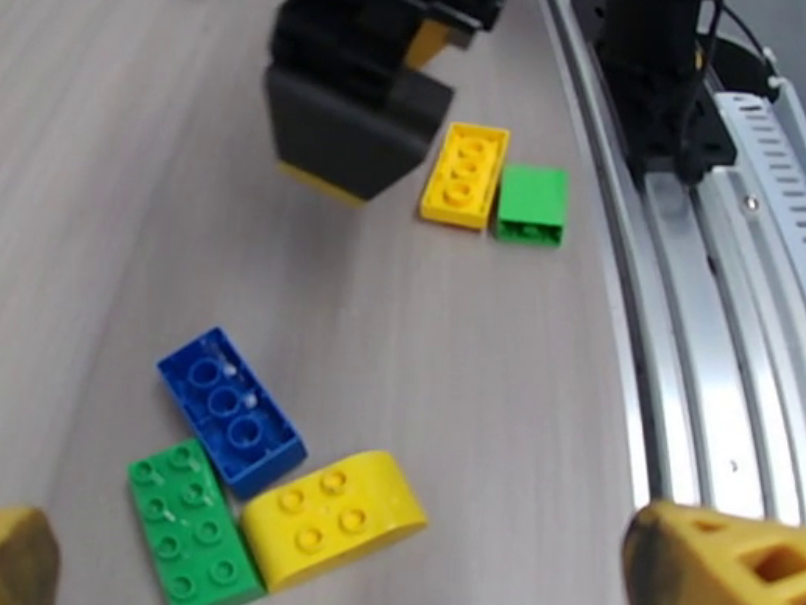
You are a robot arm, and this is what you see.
Moving the blue brick at (242, 428) away from the photo's centre by pushing: which side is the pusher on, right or left?
Right.

Which direction, right or left, would you tug the blue brick at (242, 428) to get it nearer the middle of the image?
Right.

